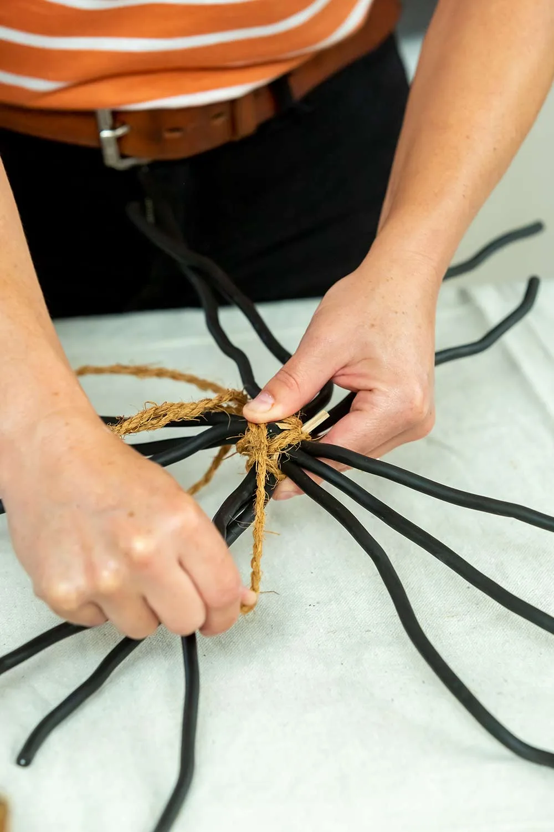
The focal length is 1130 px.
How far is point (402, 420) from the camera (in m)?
0.786
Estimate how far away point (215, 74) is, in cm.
89.9
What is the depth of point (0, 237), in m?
0.719
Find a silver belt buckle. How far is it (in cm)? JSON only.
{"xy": [112, 142], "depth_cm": 91.1}
